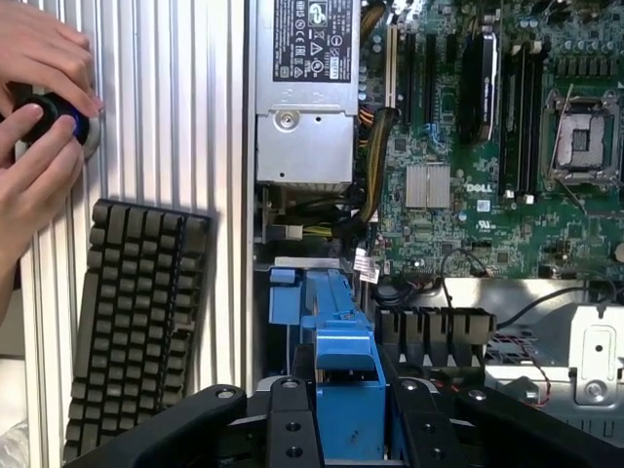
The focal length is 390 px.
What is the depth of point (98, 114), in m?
0.415
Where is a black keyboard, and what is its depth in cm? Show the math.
Pixel: (143, 278)
Opposite edges: (79, 330), (191, 344)
Apparent span = sqrt((191 - 79)^2 + (344 - 330)^2) = 113 px
Real span: about 12.2 cm
Distance from the camera = focal length * real span / apparent span = 390 * 12.2 / 113 = 42.1 cm
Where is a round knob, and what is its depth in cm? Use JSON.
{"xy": [55, 106], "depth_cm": 37.5}
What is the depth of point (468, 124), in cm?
35.0
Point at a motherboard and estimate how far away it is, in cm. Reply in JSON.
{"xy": [503, 161], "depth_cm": 38.7}
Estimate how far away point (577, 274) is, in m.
0.399
